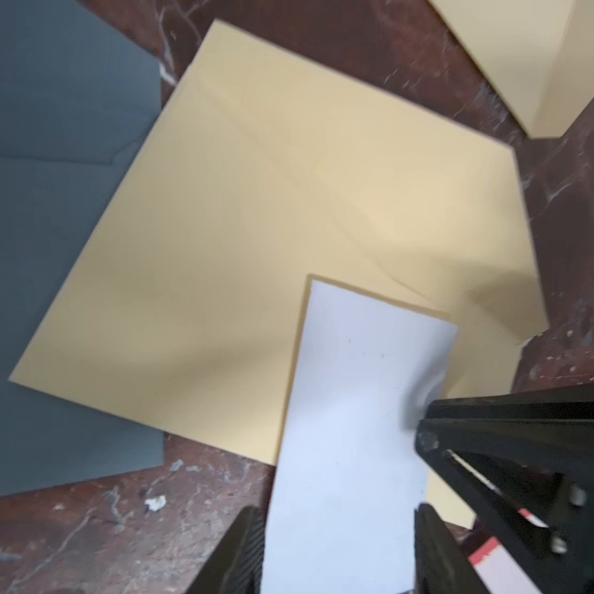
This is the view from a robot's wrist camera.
how much further forward from the jaw tips to the yellow envelope at pixel (294, 177)
A) 9.3 cm B) 19.7 cm
A
How big is the sideways gap from the hand to the yellow envelope at pixel (294, 177), and which way in centimeters?
Left: 1.9 cm
What's the image-vertical offset of the yellow envelope at pixel (294, 177) from the gripper's line in the wrist camera?
A) down: 7.0 cm B) up: 7.0 cm
B
